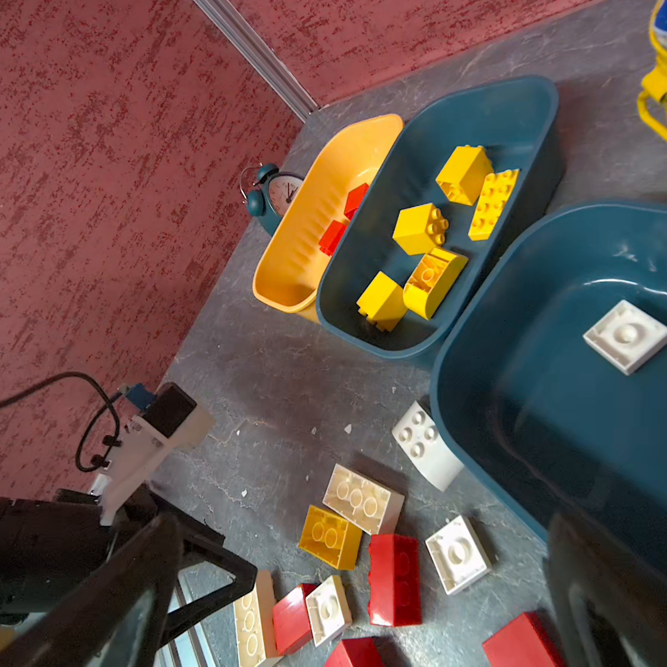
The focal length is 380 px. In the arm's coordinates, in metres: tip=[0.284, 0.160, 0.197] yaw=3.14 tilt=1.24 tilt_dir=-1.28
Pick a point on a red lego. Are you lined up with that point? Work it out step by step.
Red lego: pixel (395, 552)
Spot straight below the gripper: (565, 589)
Gap right in the picture: about -0.094 m
Gap up in the picture: about 0.024 m
Picture right, in the arm's axes = (cos(yaw), sin(yaw)) = (cos(3.14), sin(3.14)) = (-1.000, 0.002)
Picture up, in the arm's axes = (-sin(yaw), cos(yaw)) = (-0.002, -1.000)
Move = gap right * picture right + gap up * picture up = -0.094 * (-1.000, 0.002) + 0.024 * (-0.002, -1.000) = (0.094, -0.024) m
Target = tip + move = (0.284, 0.160) + (0.094, -0.024) = (0.378, 0.136) m
Distance to move = sqrt(0.094^2 + (-0.024)^2) = 0.097 m
Lined up (within 0.02 m)? 0.097 >= 0.02, so no
